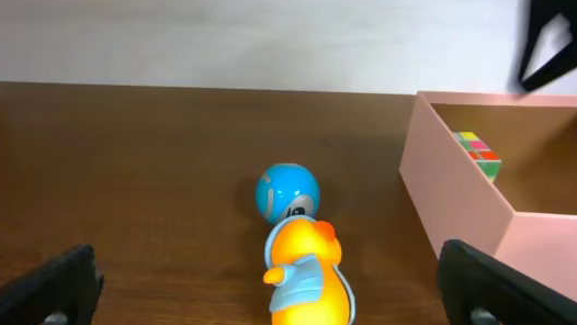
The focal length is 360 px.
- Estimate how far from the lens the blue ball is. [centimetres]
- I'd say 31.4 centimeters.
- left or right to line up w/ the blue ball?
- For the blue ball, it's right.
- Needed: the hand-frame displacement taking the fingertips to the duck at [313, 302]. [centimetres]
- The move is 2.6 centimeters to the right, 12.0 centimeters down and 8.2 centimeters forward.
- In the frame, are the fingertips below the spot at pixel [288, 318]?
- No.
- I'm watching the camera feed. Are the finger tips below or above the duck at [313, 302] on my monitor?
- In the photo, the finger tips are above the duck at [313, 302].
